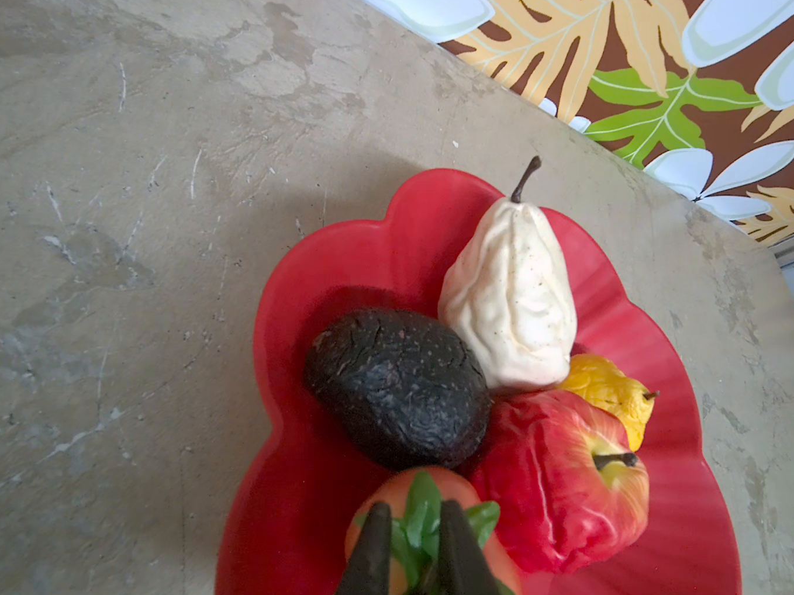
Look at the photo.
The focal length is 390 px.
> Would pushing the red apple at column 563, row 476 to the right, as seen from the camera, move it toward the avocado?
no
> As a shutter curtain closes across the frame starting from the right, which is hidden last, the avocado or the red apple?
the avocado
